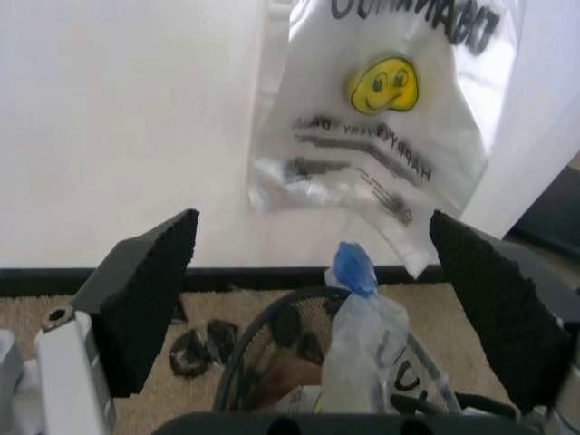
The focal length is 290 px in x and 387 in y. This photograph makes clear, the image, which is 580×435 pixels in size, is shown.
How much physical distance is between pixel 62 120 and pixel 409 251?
1.550 ft

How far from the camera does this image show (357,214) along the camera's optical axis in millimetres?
501

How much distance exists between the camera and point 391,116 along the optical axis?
1.344 ft

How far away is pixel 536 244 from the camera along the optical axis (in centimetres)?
91.3

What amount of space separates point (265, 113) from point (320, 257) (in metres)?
0.289

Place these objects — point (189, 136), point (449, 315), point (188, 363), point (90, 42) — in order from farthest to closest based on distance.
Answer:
1. point (449, 315)
2. point (188, 363)
3. point (189, 136)
4. point (90, 42)

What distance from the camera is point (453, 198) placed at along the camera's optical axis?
0.381 m

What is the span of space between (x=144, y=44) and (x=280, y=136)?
174 millimetres

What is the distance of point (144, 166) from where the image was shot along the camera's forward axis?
389 millimetres

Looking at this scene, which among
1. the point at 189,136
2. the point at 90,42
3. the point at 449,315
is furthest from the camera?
the point at 449,315

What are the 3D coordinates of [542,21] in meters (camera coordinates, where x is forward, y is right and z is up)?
(0.388, 0.337, 0.200)

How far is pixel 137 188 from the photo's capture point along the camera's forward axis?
1.335 ft

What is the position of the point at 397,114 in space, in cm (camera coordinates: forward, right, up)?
(40.2, 14.9, 11.0)

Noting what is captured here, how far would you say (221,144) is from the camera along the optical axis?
0.395 metres

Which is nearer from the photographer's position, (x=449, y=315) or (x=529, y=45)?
(x=529, y=45)

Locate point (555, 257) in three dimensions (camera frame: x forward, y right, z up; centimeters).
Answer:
(92.3, 84.3, -8.4)

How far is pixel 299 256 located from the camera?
574mm

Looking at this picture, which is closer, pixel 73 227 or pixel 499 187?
pixel 73 227

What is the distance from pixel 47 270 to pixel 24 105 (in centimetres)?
22.3

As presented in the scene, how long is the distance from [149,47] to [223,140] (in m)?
0.117

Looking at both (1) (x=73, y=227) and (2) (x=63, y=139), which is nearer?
(2) (x=63, y=139)

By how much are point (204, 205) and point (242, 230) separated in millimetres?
76

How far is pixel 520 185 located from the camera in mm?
592
